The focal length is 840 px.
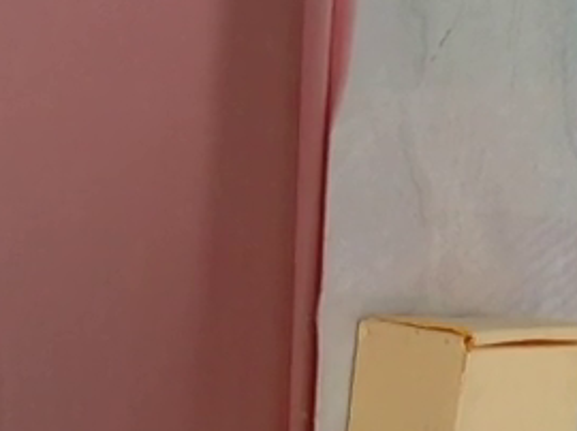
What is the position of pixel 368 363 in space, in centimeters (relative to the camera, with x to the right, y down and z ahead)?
(2.8, 5.1, 28.7)

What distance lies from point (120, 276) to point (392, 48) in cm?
20.8

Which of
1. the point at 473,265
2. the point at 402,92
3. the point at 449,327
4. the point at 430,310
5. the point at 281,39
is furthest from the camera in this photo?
the point at 473,265

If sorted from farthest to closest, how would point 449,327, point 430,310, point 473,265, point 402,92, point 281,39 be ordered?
point 473,265 → point 430,310 → point 402,92 → point 449,327 → point 281,39

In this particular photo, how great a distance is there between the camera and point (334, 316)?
0.28 meters

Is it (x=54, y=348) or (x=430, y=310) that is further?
(x=430, y=310)

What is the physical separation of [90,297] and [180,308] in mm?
13

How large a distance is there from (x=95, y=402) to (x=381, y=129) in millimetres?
201

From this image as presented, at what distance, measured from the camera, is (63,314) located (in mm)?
109

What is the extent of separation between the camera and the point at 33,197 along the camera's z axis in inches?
4.32

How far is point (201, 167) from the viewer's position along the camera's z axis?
3.88 inches

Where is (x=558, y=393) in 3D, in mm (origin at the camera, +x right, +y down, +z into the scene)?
(105, 69, 321)

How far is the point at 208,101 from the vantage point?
0.320 feet

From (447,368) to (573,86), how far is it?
199 millimetres

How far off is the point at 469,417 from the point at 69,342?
0.19m

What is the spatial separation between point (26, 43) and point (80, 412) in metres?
0.05

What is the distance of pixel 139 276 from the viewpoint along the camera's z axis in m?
0.10

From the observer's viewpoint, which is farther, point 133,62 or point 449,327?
point 449,327

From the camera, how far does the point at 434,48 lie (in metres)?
0.32

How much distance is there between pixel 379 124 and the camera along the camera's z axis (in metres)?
0.29

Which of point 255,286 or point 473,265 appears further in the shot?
point 473,265

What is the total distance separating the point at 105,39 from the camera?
0.338ft

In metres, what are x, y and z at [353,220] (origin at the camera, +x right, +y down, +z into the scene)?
(0.022, 0.002, 0.285)
